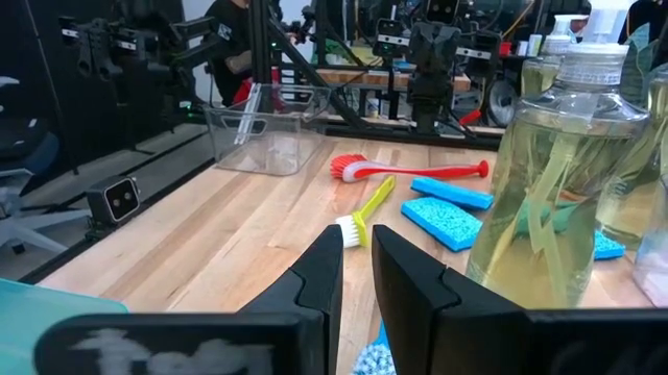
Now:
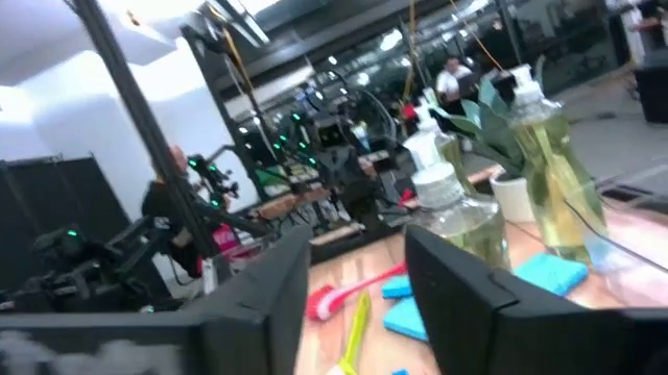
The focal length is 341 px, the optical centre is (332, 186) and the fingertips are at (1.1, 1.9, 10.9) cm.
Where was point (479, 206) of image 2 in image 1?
[621, 107]
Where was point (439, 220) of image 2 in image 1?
[571, 98]
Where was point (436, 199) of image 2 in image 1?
[583, 75]
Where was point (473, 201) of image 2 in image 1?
[619, 100]
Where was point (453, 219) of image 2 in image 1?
[584, 104]
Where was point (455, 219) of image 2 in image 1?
[586, 106]
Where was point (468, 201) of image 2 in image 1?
[615, 95]
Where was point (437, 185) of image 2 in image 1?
[597, 61]
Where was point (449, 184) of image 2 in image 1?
[610, 65]
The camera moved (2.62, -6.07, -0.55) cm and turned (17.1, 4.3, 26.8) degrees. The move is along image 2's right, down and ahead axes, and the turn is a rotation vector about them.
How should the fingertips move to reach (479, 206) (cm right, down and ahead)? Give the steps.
In image 1: (621, 107)
Lens distortion: small
With the camera's turn undone = (621, 107) rotated by (-17.1, -4.3, -26.8) degrees = (526, 107)
Disparity in y = 107 - 206 = -99 px
Pixels from centre = 107 - 186 = -79 px
Depth = (focal length × move down - pixels from centre × move ahead) / disparity = (341 × (-6.07) - (-79) × (-0.55)) / (-99) = (-2069.87 - 43.45) / (-99) = -2113.32 / (-99) = 21.3 cm
Right of the camera = (x - centre x) × depth / focal length = (479 - 332) × 21.3 / 341 = 9.2 cm
Down from the camera = (y - centre y) × depth / focal length = (206 - 186) × 21.3 / 341 = 1.2 cm
Offset = (right, down, depth) - fingertips = (9.2, 1.2, 21.3) - (1.1, 1.9, 10.9) = (8.1, -0.7, 10.4) cm
Between the fingers? no
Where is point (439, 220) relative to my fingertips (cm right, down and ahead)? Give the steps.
In image 1: (571, 98)
Lens distortion: small
With the camera's turn undone = (571, 98) rotated by (-17.1, -4.3, -26.8) degrees = (485, 118)
Disparity in y = 118 - 220 = -102 px
Pixels from centre = 118 - 186 = -68 px
Depth = (focal length × move down - pixels from centre × move ahead) / disparity = (341 × (-6.07) - (-68) × (-0.55)) / (-102) = (-2069.87 - 37.4) / (-102) = -2107.27 / (-102) = 20.7 cm
Right of the camera = (x - centre x) × depth / focal length = (439 - 332) × 20.7 / 341 = 6.5 cm
Down from the camera = (y - centre y) × depth / focal length = (220 - 186) × 20.7 / 341 = 2.1 cm
Offset = (right, down, depth) - fingertips = (6.5, 2.1, 20.7) - (1.1, 1.9, 10.9) = (5.4, 0.2, 9.8) cm
Between the fingers? no
